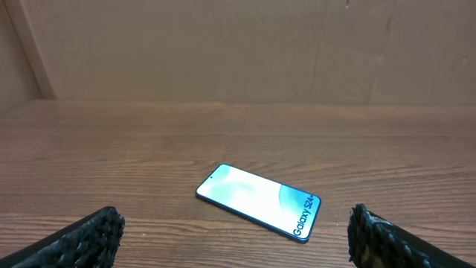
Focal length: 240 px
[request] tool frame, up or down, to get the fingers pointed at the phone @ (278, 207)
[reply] down
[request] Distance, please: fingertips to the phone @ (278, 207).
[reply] roughly 226 millimeters
